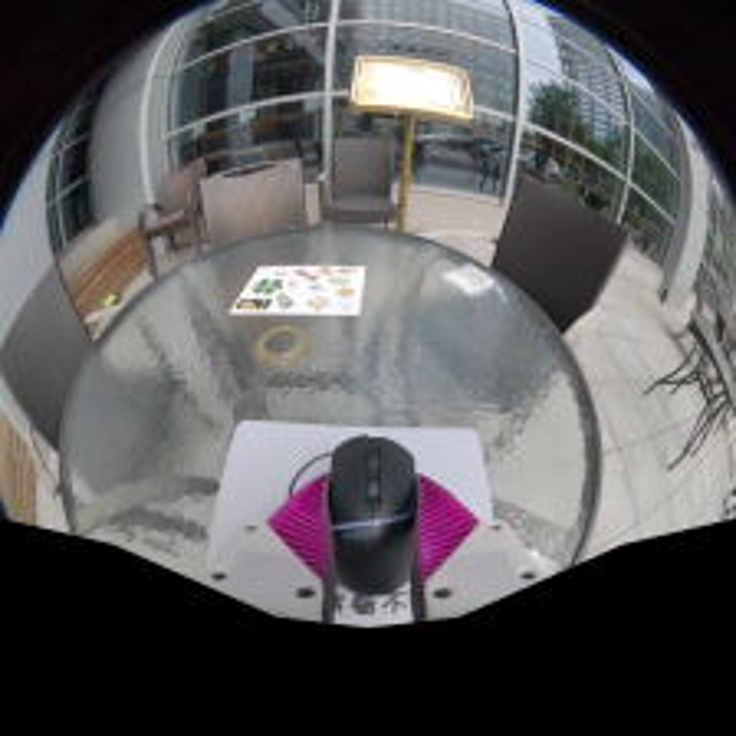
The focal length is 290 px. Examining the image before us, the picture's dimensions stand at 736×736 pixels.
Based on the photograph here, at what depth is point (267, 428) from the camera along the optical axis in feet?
0.96

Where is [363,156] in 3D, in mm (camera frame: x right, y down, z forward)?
(-46, -1699, 1855)

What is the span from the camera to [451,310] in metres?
0.45

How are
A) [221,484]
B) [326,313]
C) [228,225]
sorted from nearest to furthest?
1. [221,484]
2. [326,313]
3. [228,225]

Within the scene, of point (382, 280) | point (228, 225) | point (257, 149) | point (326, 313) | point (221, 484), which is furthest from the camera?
point (257, 149)

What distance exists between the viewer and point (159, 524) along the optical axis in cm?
20.2

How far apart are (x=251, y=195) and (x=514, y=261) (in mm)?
1180

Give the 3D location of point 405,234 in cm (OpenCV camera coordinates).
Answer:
(9.2, -32.7, 65.6)

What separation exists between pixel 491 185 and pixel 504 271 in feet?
7.04

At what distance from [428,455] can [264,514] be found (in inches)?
6.78

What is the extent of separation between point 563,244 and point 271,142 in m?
2.70

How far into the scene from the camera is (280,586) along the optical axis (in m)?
0.06

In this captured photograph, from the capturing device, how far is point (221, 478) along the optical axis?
0.822 ft

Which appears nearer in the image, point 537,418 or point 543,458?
point 543,458

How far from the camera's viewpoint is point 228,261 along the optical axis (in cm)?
55.9

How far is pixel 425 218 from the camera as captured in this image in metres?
2.53

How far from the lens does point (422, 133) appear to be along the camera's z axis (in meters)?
2.05

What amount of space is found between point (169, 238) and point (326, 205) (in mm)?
1961

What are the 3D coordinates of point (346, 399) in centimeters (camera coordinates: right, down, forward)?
(-2.5, 3.7, 32.6)

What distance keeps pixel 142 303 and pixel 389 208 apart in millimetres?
1830

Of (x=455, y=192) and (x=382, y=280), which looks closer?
(x=382, y=280)

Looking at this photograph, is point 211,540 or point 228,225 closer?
point 211,540

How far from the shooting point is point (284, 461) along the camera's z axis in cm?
27.0
